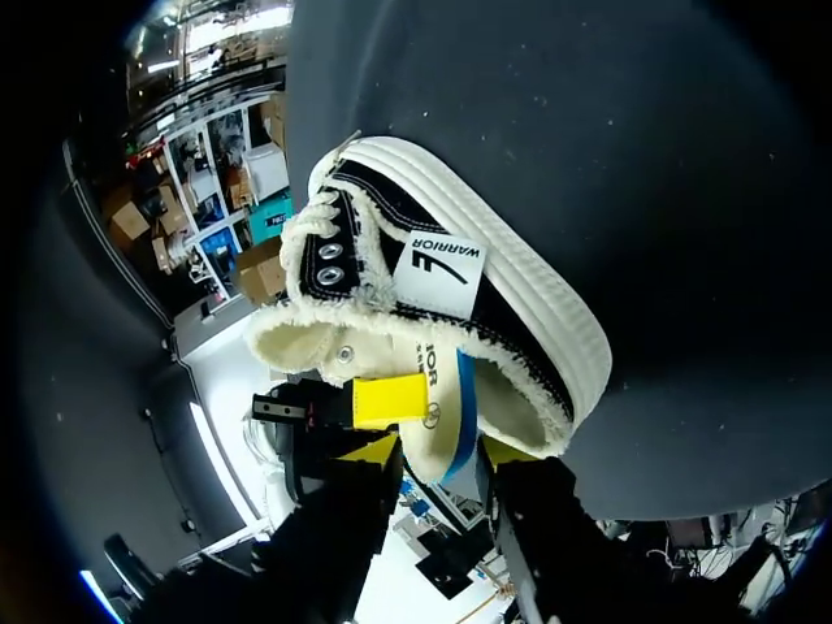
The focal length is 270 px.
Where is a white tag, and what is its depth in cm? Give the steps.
Location: (437, 273)
Endpoints: (398, 262), (479, 282)
Size in pixels = sqrt((479 - 398)**2 + (282 - 262)**2) = 83 px
Real size ~ 3.4 cm
Depth = focal length * real size / size in pixels = 270 * 3.4 / 83 = 11.1 cm
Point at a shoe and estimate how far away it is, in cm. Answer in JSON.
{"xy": [342, 321], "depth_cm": 9.5}
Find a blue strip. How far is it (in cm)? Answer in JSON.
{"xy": [466, 445], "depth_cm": 10.1}
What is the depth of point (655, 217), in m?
0.068
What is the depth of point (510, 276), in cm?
11.1
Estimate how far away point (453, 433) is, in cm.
10.2
